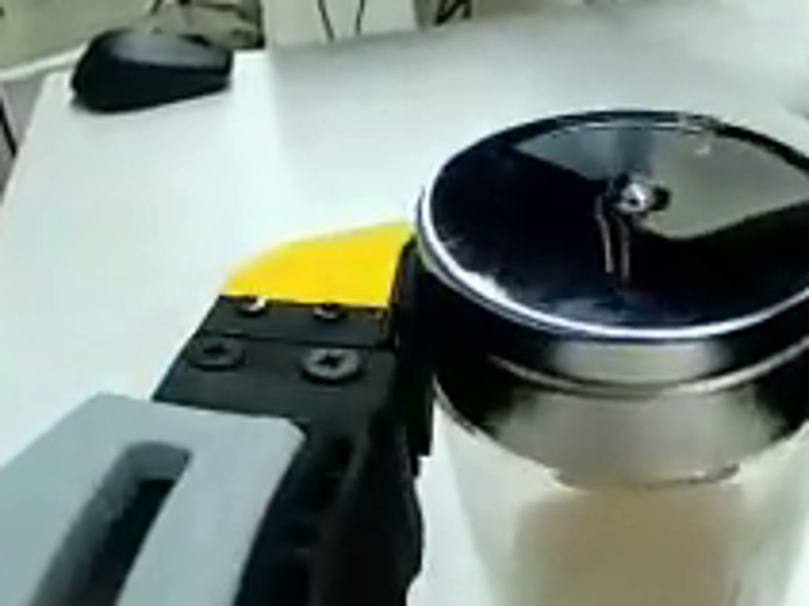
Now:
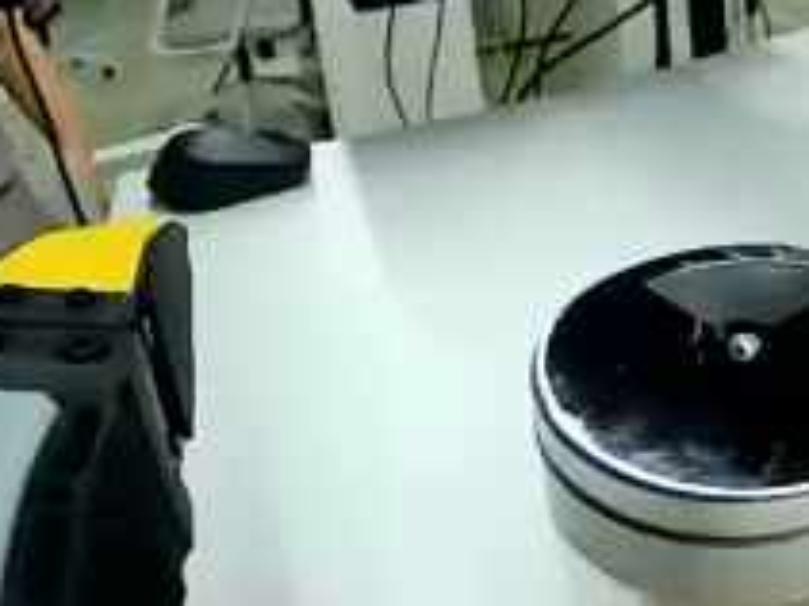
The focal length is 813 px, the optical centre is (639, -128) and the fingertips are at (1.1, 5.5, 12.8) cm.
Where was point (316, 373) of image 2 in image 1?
[217, 264]
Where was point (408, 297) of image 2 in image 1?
[317, 191]
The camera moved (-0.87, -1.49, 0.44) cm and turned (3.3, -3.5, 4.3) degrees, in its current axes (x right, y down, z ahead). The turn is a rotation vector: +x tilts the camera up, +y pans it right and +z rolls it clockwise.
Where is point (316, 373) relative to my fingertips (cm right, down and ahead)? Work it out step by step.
Match in image 1: (217, 264)
Lens distortion: too large to triangulate
Depth ≈ 23.5 cm
Right of the camera ≈ -11.6 cm
Down from the camera ≈ 18.1 cm
From the fingertips = (right, down, depth) - fingertips = (-11.6, 18.1, 23.5) - (1.1, 5.5, 12.8) = (-12.7, 12.6, 10.7) cm
Would the fingertips close on that exact spot? no
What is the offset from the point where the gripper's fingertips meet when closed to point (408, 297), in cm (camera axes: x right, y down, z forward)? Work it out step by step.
Match in image 1: (317, 191)
Lens distortion: too large to triangulate
Depth ≈ 29.3 cm
Right of the camera ≈ -9.5 cm
Down from the camera ≈ 17.6 cm
From the fingertips = (right, down, depth) - fingertips = (-9.5, 17.6, 29.3) - (1.1, 5.5, 12.8) = (-10.6, 12.1, 16.5) cm
Would the fingertips close on that exact spot? no
